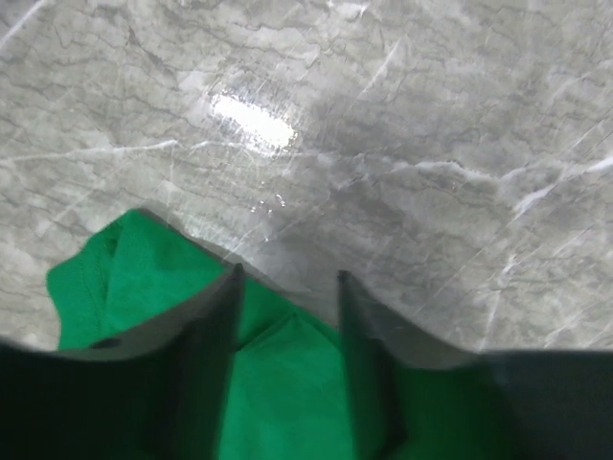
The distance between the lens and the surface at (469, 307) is 19.2 cm.
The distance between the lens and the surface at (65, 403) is 4.7 cm.
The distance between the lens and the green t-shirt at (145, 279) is 17.1 cm.
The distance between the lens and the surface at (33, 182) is 18.5 cm.
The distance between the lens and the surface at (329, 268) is 19.0 cm.
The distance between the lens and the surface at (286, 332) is 18.5 cm.
